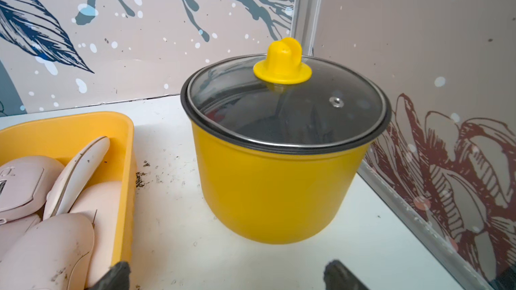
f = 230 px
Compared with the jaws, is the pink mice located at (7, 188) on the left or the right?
left
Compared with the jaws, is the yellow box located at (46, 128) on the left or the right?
left
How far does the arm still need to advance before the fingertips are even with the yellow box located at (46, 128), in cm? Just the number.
19.0
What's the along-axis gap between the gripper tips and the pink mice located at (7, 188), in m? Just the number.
0.102
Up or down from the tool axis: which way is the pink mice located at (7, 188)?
down
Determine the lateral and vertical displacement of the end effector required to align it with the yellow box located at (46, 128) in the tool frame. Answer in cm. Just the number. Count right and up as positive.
(-22.4, -2.1)
